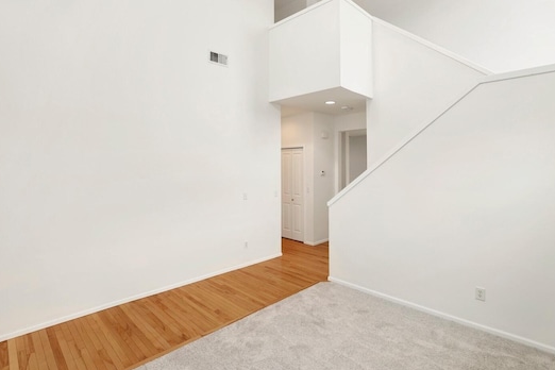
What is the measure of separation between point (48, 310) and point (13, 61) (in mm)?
2423

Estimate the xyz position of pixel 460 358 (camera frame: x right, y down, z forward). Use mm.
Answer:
(1443, 1363, 2211)

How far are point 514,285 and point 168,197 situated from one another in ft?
12.3

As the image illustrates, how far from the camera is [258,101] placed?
4589mm

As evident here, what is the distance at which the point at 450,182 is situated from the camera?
8.86ft

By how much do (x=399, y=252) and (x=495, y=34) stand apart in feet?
13.6

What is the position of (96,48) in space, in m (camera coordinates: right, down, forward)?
(-1.97, -1.49, 3.00)

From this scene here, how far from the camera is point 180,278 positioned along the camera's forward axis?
381 centimetres

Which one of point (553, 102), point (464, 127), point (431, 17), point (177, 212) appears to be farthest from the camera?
point (431, 17)

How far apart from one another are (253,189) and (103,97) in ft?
7.89

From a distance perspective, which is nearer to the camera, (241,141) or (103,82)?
(103,82)

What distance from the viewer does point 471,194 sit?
101 inches

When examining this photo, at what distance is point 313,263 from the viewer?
4.66 metres

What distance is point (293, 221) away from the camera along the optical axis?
6.23 meters

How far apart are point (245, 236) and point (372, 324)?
2.37 metres

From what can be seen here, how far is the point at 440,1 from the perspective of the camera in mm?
5056

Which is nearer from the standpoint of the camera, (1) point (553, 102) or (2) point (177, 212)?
(1) point (553, 102)

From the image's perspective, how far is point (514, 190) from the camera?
2.35 m

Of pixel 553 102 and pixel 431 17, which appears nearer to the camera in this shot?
pixel 553 102

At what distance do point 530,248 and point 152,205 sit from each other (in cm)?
386

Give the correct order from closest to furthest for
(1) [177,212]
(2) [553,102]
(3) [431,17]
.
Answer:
(2) [553,102]
(1) [177,212]
(3) [431,17]

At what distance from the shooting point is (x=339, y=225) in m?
3.66

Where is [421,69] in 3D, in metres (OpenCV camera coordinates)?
(2.11, -1.69, 3.98)
